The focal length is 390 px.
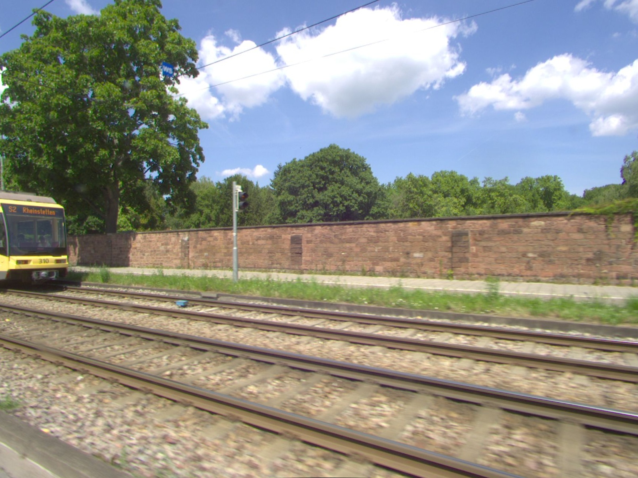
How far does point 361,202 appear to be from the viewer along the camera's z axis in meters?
60.7

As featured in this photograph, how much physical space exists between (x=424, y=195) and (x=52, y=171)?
6533 cm

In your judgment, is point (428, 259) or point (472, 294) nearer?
point (472, 294)

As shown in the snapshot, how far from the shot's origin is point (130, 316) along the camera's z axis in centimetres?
890

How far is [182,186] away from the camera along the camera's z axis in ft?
89.4

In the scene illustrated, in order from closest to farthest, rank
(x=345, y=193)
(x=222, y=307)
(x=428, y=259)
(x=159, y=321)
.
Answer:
(x=159, y=321) → (x=222, y=307) → (x=428, y=259) → (x=345, y=193)

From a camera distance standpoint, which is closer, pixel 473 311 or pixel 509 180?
pixel 473 311

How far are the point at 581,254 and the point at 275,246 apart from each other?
11.6 metres

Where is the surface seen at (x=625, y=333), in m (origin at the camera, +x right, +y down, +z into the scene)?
(4.91, 1.46, 6.20)

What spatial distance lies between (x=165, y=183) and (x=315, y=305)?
66.6ft

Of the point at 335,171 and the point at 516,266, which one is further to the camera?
the point at 335,171

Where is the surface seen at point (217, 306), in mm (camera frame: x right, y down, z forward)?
(-2618, 1683, 10088)

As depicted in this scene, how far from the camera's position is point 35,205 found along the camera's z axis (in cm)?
1399

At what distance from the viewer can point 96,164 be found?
2218 cm

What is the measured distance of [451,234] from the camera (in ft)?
44.2

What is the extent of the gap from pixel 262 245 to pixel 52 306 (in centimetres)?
913

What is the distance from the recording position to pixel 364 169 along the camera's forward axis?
68.0 metres

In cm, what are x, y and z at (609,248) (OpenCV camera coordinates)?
(836, 28, 1114)

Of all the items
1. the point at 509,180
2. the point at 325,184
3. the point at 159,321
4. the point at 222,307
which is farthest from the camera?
the point at 509,180

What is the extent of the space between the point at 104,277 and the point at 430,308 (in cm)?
1241

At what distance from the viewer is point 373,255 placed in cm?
1514

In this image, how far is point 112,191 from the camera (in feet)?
81.5

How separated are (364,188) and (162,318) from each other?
180 feet
